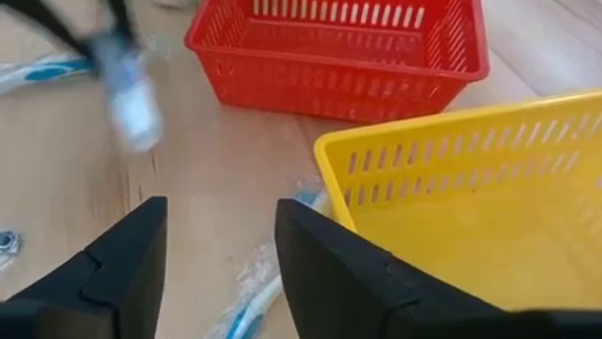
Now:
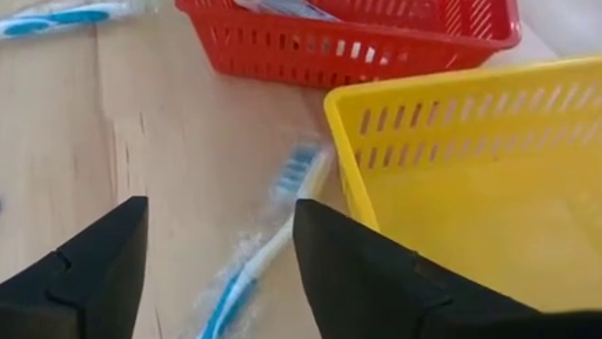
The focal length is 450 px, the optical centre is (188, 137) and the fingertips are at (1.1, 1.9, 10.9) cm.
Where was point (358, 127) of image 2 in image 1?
[346, 168]
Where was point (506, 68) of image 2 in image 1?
[483, 109]
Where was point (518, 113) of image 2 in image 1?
[495, 149]
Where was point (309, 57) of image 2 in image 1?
[304, 88]
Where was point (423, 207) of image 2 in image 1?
[408, 241]
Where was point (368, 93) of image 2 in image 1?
[353, 137]
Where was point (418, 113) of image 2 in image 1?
[399, 153]
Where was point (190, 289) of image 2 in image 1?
[199, 326]
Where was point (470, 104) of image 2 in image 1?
[447, 142]
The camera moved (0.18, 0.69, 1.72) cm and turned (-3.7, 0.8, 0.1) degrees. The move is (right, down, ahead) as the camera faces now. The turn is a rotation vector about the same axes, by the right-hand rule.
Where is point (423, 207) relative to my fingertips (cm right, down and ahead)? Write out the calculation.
Match in image 1: (408, 241)
Lens distortion: too large to triangulate
Depth ≈ 20.1 cm
Right of the camera = (x − centre x) × depth ÷ focal length = (423 − 188) × 20.1 ÷ 450 = 10.5 cm
Down from the camera = (y − centre y) × depth ÷ focal length = (207 − 137) × 20.1 ÷ 450 = 3.1 cm
Offset = (right, down, depth) − fingertips = (10.5, 3.1, 20.1) − (1.1, 1.9, 10.9) = (9.4, 1.2, 9.2) cm
Between the fingers? no
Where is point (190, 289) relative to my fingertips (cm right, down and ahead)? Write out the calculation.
Match in image 1: (199, 326)
Lens distortion: small
Without the rotation = (199, 326) rotated by (3.7, -0.8, -0.1) degrees = (193, 293)
Parallax in y = 293 − 289 = 4 px, too small to triangulate
Depth ≈ 19.6 cm
Right of the camera = (x − centre x) × depth ÷ focal length = (190 − 188) × 19.6 ÷ 450 = 0.1 cm
Down from the camera = (y − centre y) × depth ÷ focal length = (289 − 137) × 19.6 ÷ 450 = 6.6 cm
Offset = (right, down, depth) − fingertips = (0.1, 6.6, 19.6) − (1.1, 1.9, 10.9) = (-1.0, 4.7, 8.7) cm
Between the fingers? no
